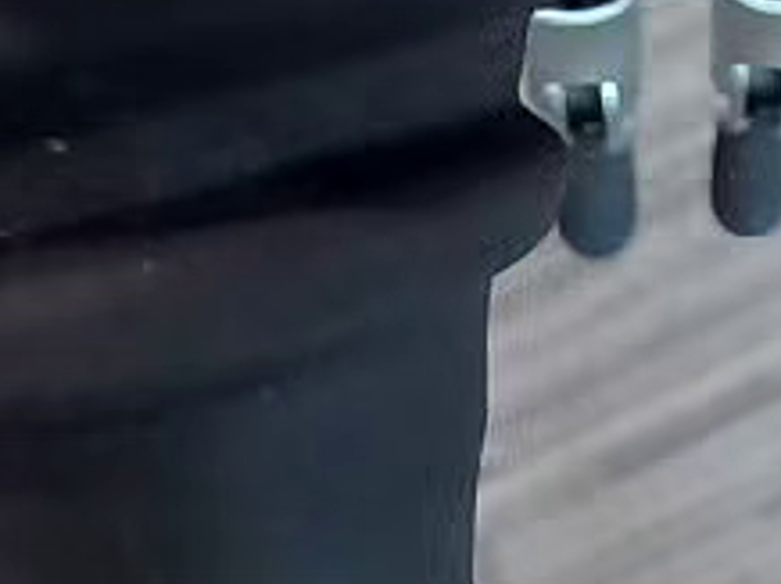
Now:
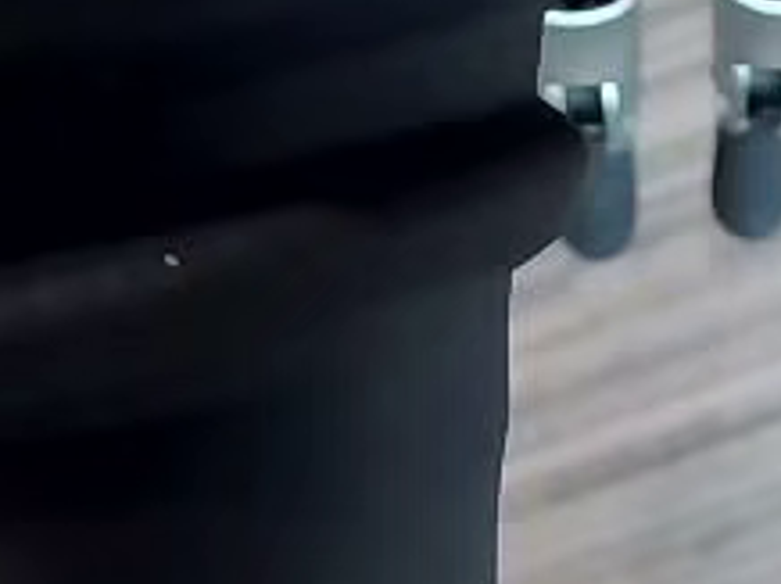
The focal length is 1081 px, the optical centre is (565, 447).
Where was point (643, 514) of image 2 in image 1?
[705, 482]
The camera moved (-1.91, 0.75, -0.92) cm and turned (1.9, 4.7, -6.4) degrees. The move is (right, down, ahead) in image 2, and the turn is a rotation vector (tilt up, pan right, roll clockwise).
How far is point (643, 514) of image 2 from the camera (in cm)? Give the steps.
In image 1: (705, 482)
Lens distortion: small
Corrected for the turn = (705, 482) rotated by (-1.9, -4.7, 6.4) degrees = (609, 528)
Parallax in x = 609 − 643 = -34 px
Pixels from centre = 609 − 565 = 44 px
Depth = (focal length × move right − pixels from centre × move ahead) / parallax = (1081 × (-1.91) − 44 × (-0.92)) / (-34) = (-2064.71 − (-40.48)) / (-34) = -2024.23 / (-34) = 59.5 cm
